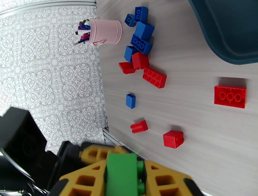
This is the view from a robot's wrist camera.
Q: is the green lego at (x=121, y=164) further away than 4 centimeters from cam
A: Yes.
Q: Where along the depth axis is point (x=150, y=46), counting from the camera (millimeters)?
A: 324 millimeters.
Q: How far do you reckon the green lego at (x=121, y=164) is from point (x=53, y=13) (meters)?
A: 0.750 meters.
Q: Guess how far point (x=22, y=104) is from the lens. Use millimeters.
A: 509 millimeters.
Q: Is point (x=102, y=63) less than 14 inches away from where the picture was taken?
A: No.
